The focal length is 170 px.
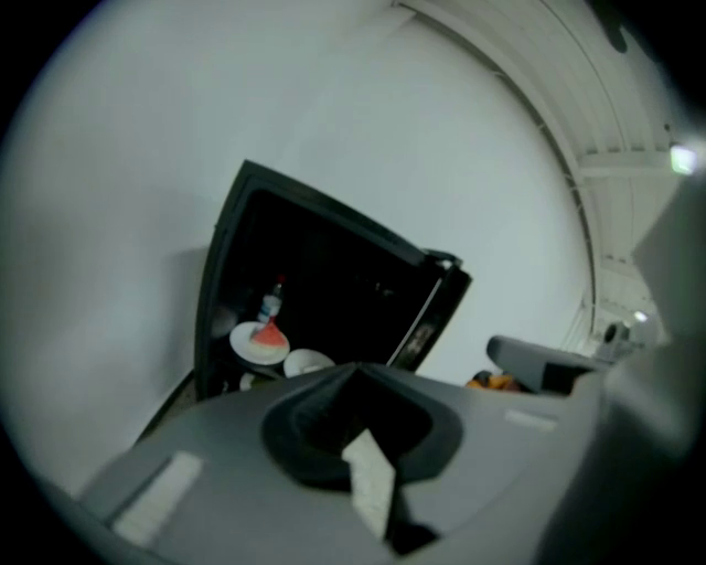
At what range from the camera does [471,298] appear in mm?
821

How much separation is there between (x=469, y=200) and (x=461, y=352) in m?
0.91

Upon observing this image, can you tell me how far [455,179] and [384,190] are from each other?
37.3cm

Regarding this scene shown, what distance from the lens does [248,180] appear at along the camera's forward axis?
19.2 centimetres

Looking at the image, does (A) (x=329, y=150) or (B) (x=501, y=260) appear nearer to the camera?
(A) (x=329, y=150)

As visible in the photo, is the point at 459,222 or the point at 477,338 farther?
the point at 477,338

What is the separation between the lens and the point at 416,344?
264mm

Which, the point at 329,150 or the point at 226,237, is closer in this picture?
the point at 226,237

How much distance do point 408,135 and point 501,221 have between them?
0.69 m

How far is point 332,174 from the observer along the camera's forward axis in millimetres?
568

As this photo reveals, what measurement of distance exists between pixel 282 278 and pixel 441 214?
70.9cm

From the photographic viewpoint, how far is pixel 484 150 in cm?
61.8

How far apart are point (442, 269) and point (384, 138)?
645mm

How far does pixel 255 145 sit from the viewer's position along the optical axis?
47.0 cm

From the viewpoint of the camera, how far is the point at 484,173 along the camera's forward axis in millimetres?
652

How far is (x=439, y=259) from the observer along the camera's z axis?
26.7cm

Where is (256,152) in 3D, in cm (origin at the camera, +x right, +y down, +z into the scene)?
(-37.3, -49.5, 48.2)

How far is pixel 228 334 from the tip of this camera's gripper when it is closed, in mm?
402

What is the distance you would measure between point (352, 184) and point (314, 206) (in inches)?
18.14

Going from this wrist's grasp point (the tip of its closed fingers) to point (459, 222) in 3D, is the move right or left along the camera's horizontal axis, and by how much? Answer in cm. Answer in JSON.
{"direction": "right", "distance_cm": 49.5}

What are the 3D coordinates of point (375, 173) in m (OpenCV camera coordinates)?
(0.084, -0.435, 0.590)

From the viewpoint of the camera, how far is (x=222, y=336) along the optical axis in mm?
300

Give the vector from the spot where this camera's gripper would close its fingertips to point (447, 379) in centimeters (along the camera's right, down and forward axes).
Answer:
(64.2, 62.3, 87.3)

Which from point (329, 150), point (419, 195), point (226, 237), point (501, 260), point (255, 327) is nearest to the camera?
point (226, 237)

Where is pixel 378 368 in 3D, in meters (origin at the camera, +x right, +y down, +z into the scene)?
(0.015, 0.054, 0.097)

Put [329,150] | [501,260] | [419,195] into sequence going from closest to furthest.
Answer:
[329,150]
[419,195]
[501,260]

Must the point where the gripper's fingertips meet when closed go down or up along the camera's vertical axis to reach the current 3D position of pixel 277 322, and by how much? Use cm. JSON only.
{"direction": "down", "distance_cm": 9.0}
